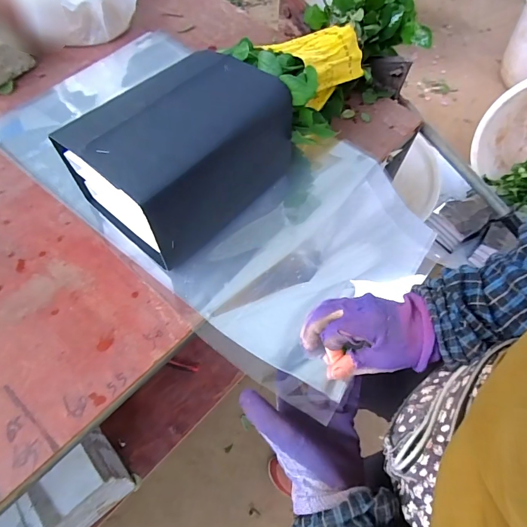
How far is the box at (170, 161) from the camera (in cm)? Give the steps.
Opposite edges: (95, 208), (288, 90)
True span ≈ 26.1 cm
Span in the image = √((288 - 95)² + (208 - 90)²) = 226 px
Focal length ≈ 380 px
Distance from the camera = focal length · true span / span in the image = 380 · 26.1 / 226 = 43.9 cm
